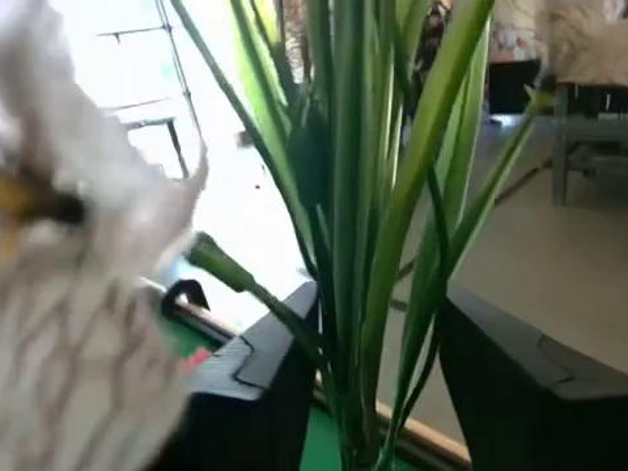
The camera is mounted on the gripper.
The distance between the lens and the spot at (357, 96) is 92 mm.
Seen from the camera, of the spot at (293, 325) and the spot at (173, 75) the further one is the spot at (173, 75).
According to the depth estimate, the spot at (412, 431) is 374 mm from the camera.
